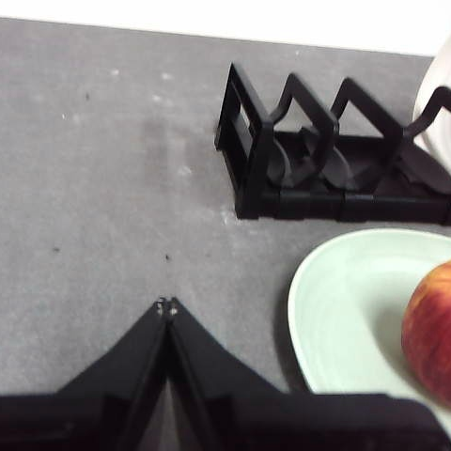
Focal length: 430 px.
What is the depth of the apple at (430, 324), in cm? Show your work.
True size: about 5.8 cm
Edge pixels: (430, 271), (430, 391)
Apparent size = 391 - 271 = 120 px
Distance from the camera = focal length * true size / apparent size = 430 * 5.8 / 120 = 20.8 cm
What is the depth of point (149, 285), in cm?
26.7
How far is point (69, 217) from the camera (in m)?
0.310
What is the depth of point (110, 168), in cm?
36.4
